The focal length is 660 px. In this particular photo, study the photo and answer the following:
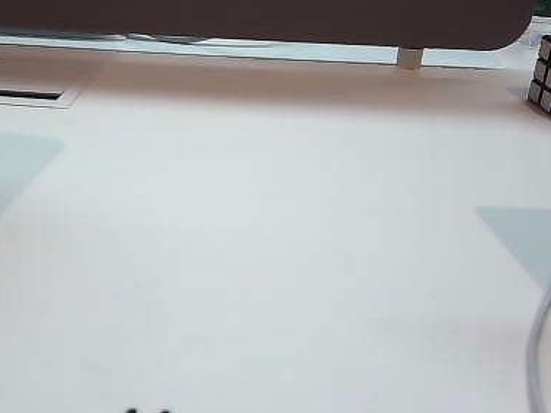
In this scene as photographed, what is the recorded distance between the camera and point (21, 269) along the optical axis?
37.5 centimetres

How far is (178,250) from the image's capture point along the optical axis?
0.402 metres

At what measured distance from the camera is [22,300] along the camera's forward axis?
0.353m

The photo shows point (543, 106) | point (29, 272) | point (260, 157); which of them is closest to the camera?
point (29, 272)

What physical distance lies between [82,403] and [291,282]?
13.7 centimetres

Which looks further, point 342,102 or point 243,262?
point 342,102

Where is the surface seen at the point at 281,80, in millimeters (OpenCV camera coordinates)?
(6, -124, 652)

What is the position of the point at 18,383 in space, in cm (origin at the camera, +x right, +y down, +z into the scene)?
(-12.1, 8.3, 30.5)

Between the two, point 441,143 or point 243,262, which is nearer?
point 243,262

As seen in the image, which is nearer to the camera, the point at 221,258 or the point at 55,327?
the point at 55,327

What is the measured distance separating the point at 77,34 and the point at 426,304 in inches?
18.21

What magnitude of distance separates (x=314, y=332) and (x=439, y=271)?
0.097 m

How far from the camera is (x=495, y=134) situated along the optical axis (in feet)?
1.878

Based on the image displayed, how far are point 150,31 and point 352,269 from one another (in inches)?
13.81

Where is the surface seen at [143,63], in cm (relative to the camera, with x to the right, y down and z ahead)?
(-13.8, -15.0, 67.5)

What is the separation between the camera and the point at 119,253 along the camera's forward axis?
15.55 inches

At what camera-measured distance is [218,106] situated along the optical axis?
1.940ft

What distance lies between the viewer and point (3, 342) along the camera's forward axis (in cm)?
32.6

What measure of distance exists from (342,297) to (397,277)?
0.041 m

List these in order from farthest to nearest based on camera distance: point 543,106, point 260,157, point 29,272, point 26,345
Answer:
point 543,106 > point 260,157 > point 29,272 > point 26,345

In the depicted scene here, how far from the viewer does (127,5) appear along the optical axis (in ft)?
2.015

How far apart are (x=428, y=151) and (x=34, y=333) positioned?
33.8cm

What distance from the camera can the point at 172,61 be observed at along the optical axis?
0.680 meters
